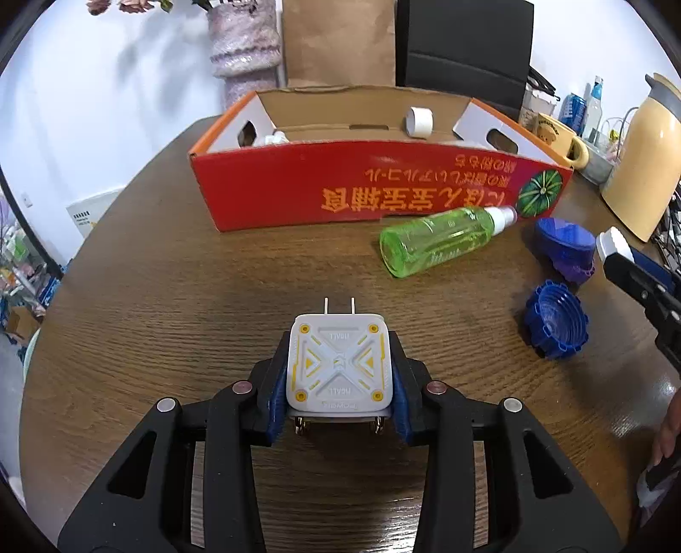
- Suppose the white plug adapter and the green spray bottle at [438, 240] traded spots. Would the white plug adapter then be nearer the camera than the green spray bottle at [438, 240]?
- No.
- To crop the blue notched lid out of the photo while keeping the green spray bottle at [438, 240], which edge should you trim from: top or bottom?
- Bottom.
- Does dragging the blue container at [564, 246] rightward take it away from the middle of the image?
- Yes.
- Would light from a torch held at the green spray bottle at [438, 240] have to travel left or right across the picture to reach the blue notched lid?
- Right.
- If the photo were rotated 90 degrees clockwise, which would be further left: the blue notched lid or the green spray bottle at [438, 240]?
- The blue notched lid.
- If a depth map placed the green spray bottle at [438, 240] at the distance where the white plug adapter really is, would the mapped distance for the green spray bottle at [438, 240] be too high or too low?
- Too low.
